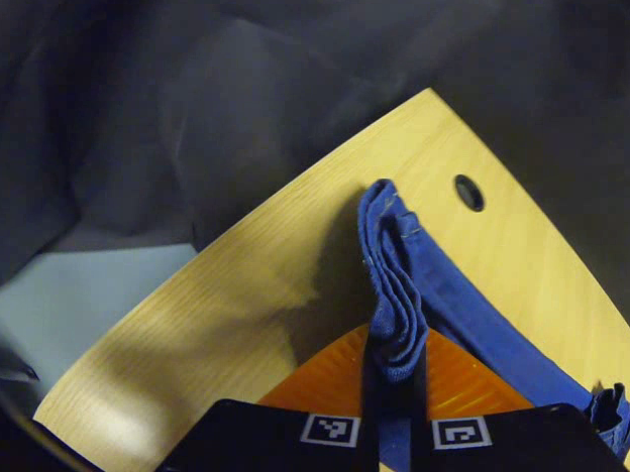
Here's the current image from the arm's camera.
How far away does the point at x=560, y=313 sit from the point where this was shot, in cm? Round it. Answer in a sentence. The camera is 36 cm from the point at x=560, y=313.
How far away does the point at x=257, y=36 sit from the point where this was shot, in cm? Round it. Answer in a sentence. The camera is 42 cm from the point at x=257, y=36.
How far away does the table seen at x=236, y=301 sit from the point where this was shot, in cm? Round it. Answer in a sentence. The camera is 21 cm from the table seen at x=236, y=301.
How far away does the point at x=519, y=284 sit from the point where this was shot, in cm? Round it. Answer in a sentence. The camera is 35 cm from the point at x=519, y=284.
